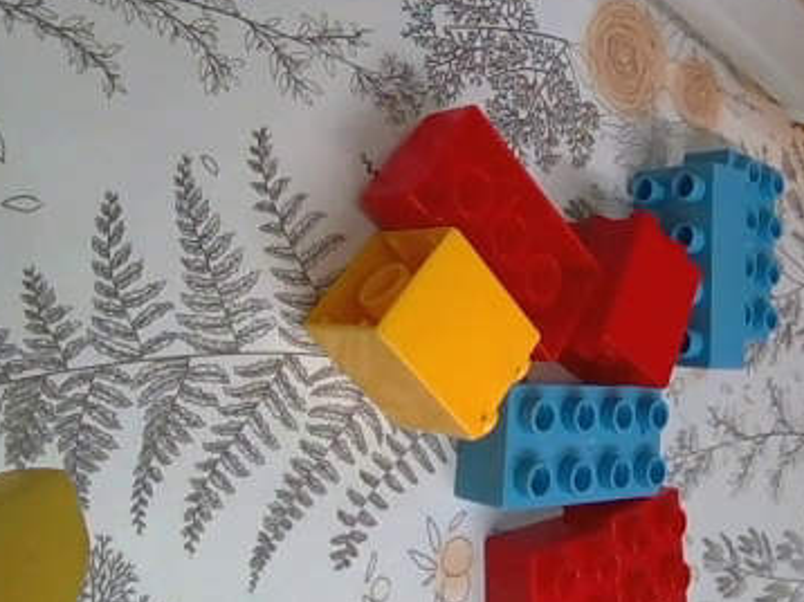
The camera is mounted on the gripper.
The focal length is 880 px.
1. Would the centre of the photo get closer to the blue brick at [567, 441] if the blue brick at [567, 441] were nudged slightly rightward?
no
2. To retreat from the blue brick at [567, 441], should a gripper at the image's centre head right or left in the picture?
left
